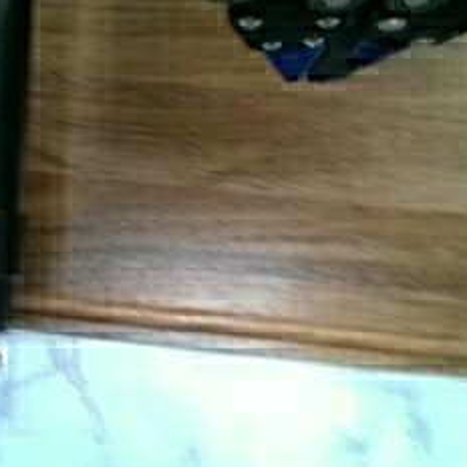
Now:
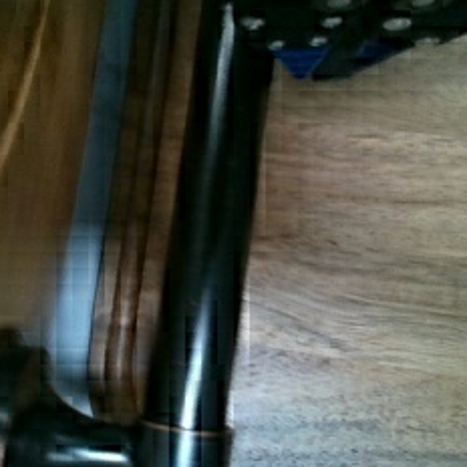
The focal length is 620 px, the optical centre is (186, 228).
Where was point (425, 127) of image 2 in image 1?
out of view
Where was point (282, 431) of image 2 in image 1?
hidden
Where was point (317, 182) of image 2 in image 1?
[40, 20]
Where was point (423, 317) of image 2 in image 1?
[133, 135]
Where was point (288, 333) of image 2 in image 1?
hidden
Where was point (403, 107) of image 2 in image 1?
out of view
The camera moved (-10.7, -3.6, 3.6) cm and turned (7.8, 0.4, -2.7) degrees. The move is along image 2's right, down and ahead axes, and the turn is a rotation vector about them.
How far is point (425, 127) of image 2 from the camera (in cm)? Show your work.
In image 1: out of view, so can't triangulate
Depth ~ 23.3 cm
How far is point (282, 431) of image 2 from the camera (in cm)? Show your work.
In image 1: hidden, so can't triangulate
Depth ~ 21.5 cm
